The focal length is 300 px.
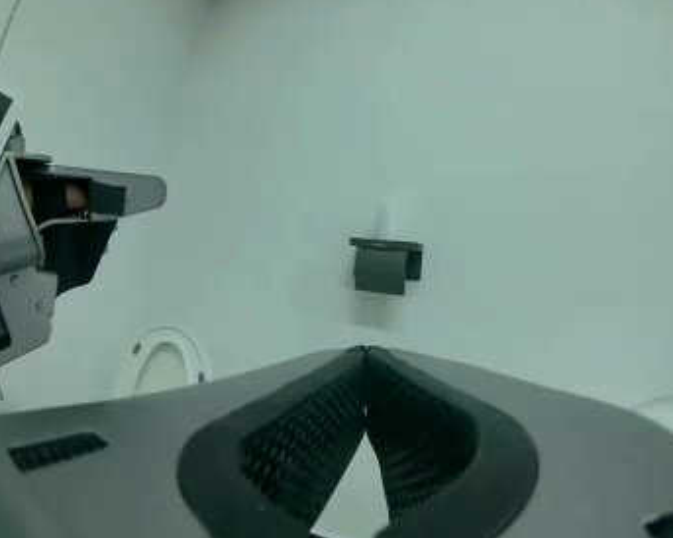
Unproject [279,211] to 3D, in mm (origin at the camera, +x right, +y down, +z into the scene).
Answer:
(-190, -187, 963)

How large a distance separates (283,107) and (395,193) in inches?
21.69

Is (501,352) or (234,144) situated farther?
(234,144)

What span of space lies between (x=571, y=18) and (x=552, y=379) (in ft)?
3.705

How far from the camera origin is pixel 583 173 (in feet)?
1.977

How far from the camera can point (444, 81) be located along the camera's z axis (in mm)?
751

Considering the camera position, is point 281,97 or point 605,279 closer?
point 605,279

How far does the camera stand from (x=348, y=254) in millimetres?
865

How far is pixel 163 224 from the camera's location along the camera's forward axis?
118.8 centimetres

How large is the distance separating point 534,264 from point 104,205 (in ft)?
2.688

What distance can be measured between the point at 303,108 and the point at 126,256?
3.104 ft

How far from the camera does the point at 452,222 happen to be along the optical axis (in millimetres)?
747

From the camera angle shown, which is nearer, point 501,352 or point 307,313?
point 501,352

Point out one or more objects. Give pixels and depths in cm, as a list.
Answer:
- holder (383, 262): 72.7 cm

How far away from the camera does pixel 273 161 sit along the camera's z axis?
3.220 ft

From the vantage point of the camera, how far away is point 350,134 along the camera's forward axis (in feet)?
2.858

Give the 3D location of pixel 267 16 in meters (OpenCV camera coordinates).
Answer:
(-0.348, -1.116, 1.038)

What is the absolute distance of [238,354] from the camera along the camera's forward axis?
39.94 inches
